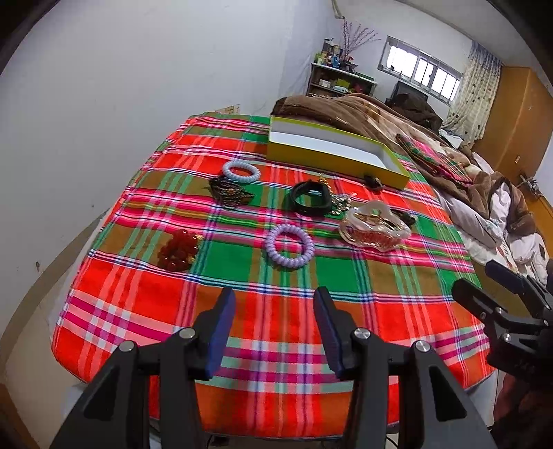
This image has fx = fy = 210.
> how far away is the small dark clip at (373, 181) from the camera in this shot
32.3 centimeters
> Estimate the real-world distance between the plaid-covered table at (277, 328) and pixel (292, 143).
34.9 centimeters
> How much more distant than pixel (333, 382) is the empty yellow box at (332, 155)?
18.2 centimeters
> Which of these two is further from the camera: the brown blanket at (380, 117), the plaid-covered table at (277, 328)?
the brown blanket
> What distance is there between the empty yellow box at (332, 155) and the small dark clip at (373, 181)?
8.4 centimeters
> In this picture, how far from the camera is pixel (239, 175)?
27.2 centimeters
> which is nearer, the dark hair clip at (230, 192) or pixel (292, 143)
the dark hair clip at (230, 192)
> Which one is more in the foreground, pixel (137, 314) or pixel (379, 74)?
pixel (137, 314)
